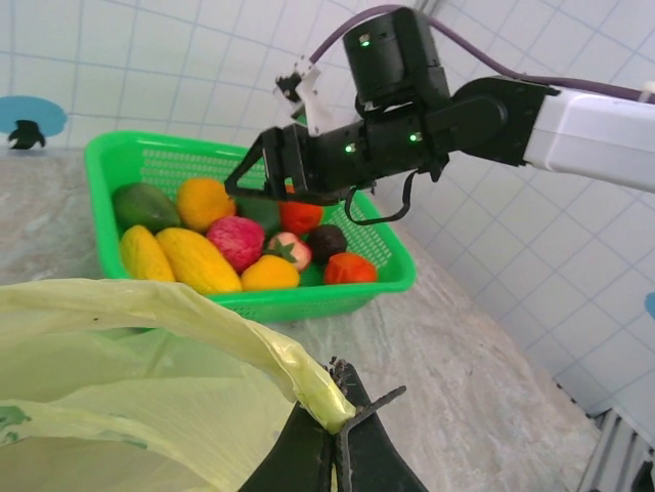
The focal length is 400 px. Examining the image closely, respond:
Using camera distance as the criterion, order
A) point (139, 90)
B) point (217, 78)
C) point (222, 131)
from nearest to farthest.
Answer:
point (139, 90) → point (217, 78) → point (222, 131)

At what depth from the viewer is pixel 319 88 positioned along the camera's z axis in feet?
2.597

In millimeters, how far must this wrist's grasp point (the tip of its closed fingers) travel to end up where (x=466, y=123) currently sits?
254

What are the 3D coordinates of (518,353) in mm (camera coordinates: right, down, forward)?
(326, 178, 676)

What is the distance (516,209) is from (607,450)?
406 millimetres

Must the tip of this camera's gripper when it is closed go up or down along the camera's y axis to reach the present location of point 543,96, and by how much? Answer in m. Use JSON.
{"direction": "up", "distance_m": 0.136}

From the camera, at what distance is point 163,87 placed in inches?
23.54

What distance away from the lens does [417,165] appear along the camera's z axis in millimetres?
343

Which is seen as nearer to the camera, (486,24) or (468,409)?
(468,409)

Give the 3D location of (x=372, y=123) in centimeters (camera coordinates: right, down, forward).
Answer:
(4.0, -10.8, 34.8)

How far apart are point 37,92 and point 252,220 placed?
318mm

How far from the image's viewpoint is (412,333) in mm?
588

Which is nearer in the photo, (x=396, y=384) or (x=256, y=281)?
(x=256, y=281)

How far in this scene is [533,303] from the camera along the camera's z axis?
0.740 m

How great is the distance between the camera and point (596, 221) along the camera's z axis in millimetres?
655

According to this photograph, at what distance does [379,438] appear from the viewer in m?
0.062

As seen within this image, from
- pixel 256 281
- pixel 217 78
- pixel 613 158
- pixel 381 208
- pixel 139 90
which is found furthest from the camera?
pixel 381 208

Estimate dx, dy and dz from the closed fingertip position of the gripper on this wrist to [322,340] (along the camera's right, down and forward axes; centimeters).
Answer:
(-0.6, 8.3, 40.6)

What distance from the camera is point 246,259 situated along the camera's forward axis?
0.474 m

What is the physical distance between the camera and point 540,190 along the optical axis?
0.706m

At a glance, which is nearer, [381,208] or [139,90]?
[139,90]

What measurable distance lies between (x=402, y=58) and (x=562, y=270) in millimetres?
555

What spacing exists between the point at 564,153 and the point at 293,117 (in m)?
0.243

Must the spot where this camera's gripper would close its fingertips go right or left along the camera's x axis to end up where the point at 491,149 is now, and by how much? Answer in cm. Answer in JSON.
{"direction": "right", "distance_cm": 12.2}

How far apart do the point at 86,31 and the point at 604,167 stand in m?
0.572

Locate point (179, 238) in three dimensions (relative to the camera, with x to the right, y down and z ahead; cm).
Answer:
(-16.3, -1.1, 44.4)

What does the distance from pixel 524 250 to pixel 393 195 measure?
0.306 meters
